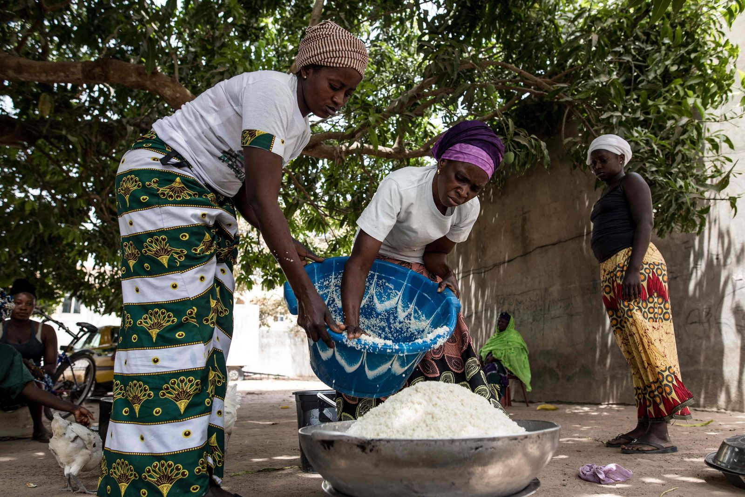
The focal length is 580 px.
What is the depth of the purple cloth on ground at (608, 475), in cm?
264.1
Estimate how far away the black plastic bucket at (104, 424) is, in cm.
298.6
